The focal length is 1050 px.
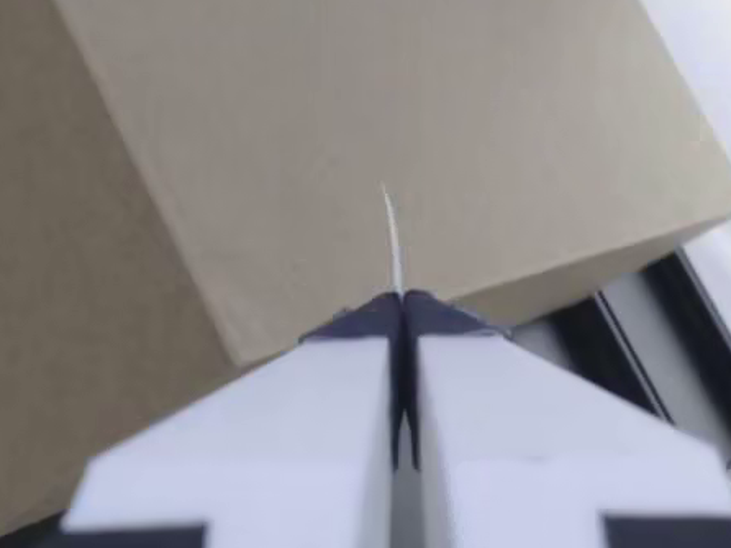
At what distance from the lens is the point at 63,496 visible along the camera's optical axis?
24.4cm

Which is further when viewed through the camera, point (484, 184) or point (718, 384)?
point (718, 384)

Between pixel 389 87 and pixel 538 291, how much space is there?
0.12 meters

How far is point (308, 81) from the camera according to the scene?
26.0 centimetres

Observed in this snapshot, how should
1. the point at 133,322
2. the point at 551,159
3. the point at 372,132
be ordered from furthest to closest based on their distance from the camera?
1. the point at 551,159
2. the point at 372,132
3. the point at 133,322

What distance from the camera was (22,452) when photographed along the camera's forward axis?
23.5cm

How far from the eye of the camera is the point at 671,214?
1.365 feet

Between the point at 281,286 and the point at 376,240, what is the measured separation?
41 millimetres

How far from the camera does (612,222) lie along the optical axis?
36.5 cm

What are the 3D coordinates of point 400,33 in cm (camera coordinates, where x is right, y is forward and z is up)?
(1.0, 31.0, 7.1)

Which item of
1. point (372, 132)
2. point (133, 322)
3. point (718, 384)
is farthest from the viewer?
point (718, 384)

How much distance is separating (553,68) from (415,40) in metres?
0.10

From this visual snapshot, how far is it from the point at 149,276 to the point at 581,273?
0.23 m

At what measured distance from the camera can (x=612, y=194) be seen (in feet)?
1.24

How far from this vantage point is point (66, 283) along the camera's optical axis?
218 millimetres

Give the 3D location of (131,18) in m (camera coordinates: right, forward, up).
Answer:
(-0.049, 0.220, 0.053)

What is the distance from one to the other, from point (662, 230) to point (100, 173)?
255 mm

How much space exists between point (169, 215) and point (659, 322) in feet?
1.73

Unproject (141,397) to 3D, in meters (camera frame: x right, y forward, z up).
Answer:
(-0.045, 0.211, -0.025)

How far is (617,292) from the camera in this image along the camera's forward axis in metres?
0.65

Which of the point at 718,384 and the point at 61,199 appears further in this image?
the point at 718,384

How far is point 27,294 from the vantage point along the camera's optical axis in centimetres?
22.5

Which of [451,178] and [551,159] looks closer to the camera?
[451,178]
